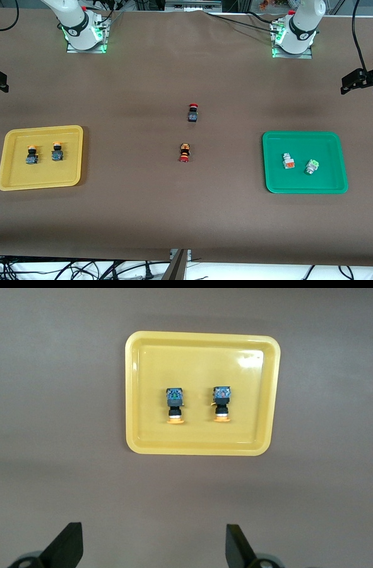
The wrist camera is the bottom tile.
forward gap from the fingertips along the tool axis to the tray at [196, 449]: 41 centimeters
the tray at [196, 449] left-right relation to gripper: Right
